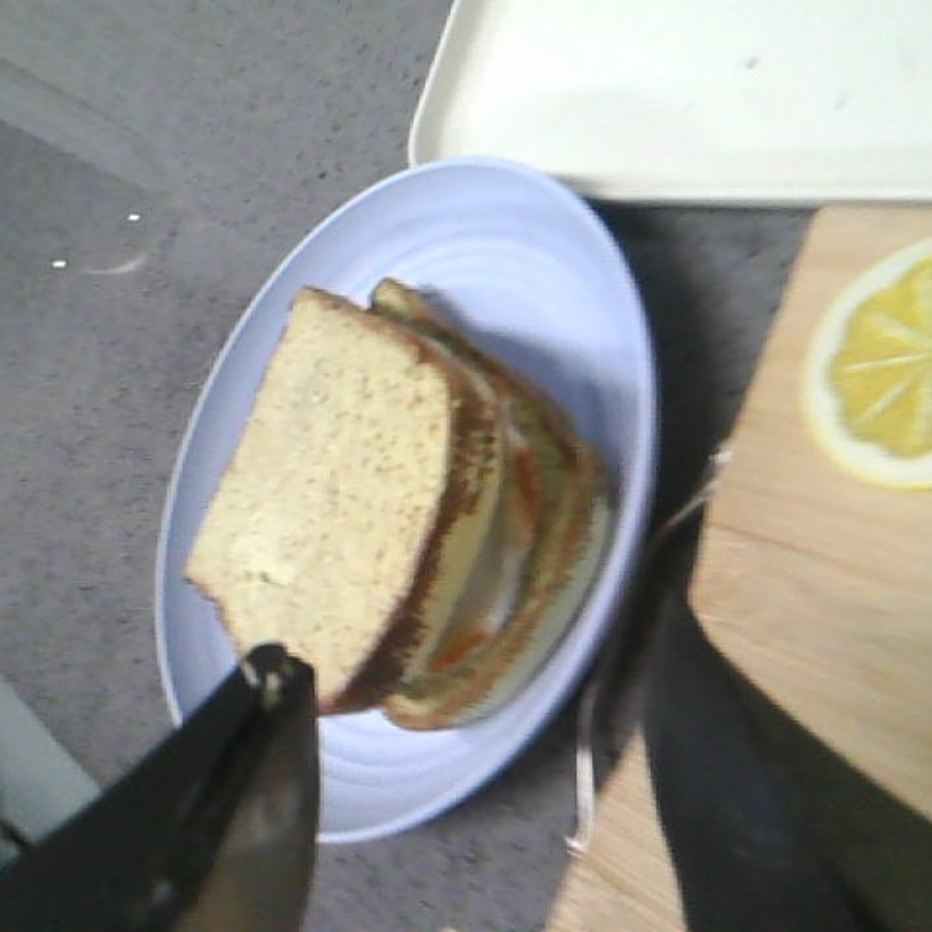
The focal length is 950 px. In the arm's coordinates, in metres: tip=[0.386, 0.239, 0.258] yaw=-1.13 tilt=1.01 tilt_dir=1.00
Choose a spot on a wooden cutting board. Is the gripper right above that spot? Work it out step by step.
Wooden cutting board: at (909, 622)
Going straight down, the gripper lands at: (885, 785)
Offset right in the picture ≈ 0.016 m
Offset up in the picture ≈ 0.030 m
Picture right, in the arm's axes = (cos(yaw), sin(yaw)) = (cos(-1.13), sin(-1.13)) = (0.427, -0.904)
Picture up, in the arm's axes = (-sin(yaw), cos(yaw)) = (0.904, 0.427)
Move = offset right * picture right + offset up * picture up = 0.016 * (0.427, -0.904) + 0.030 * (0.904, 0.427) = (0.034, -0.002) m
Target = tip + move = (0.386, 0.239) + (0.034, -0.002) = (0.420, 0.237) m
Length of the move = sqrt(0.034^2 + (-0.002)^2) = 0.034 m
Lined up (within 0.02 m)? 0.034 >= 0.02, so no
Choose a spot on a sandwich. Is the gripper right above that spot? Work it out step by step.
Sandwich: at (404, 529)
Going straight down, the gripper lands at: (885, 785)
Offset right in the picture ≈ -0.088 m
Offset up in the picture ≈ 0.066 m
Picture right, in the arm's axes = (cos(yaw), sin(yaw)) = (cos(-1.13), sin(-1.13)) = (0.427, -0.904)
Picture up, in the arm's axes = (-sin(yaw), cos(yaw)) = (0.904, 0.427)
Move = offset right * picture right + offset up * picture up = -0.088 * (0.427, -0.904) + 0.066 * (0.904, 0.427) = (0.022, 0.108) m
Target = tip + move = (0.386, 0.239) + (0.022, 0.108) = (0.408, 0.347) m
Length of the move = sqrt(0.022^2 + 0.108^2) = 0.110 m
Lined up (within 0.02 m)? 0.110 >= 0.02, so no
